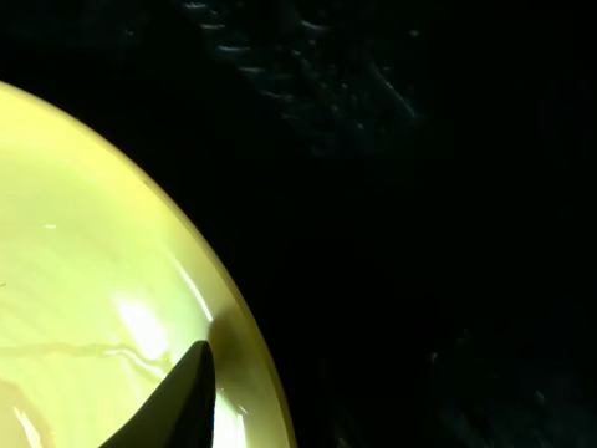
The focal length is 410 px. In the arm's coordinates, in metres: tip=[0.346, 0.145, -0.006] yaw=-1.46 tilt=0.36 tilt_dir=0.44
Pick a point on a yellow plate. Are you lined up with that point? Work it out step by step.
Yellow plate: pixel (46, 285)
Where the gripper would land: (250, 370)
Gap right in the picture: about -0.055 m
Gap up in the picture: about 0.017 m
Picture right, in the arm's axes = (cos(yaw), sin(yaw)) = (cos(-1.46), sin(-1.46)) = (0.111, -0.994)
Picture up, in the arm's axes = (-sin(yaw), cos(yaw)) = (0.994, 0.111)
Move = gap right * picture right + gap up * picture up = -0.055 * (0.111, -0.994) + 0.017 * (0.994, 0.111) = (0.011, 0.057) m
New position = tip + move = (0.346, 0.145) + (0.011, 0.057) = (0.357, 0.202) m
Length of the move = sqrt(0.011^2 + 0.057^2) = 0.058 m
Lined up (within 0.02 m)? 0.058 >= 0.02, so no
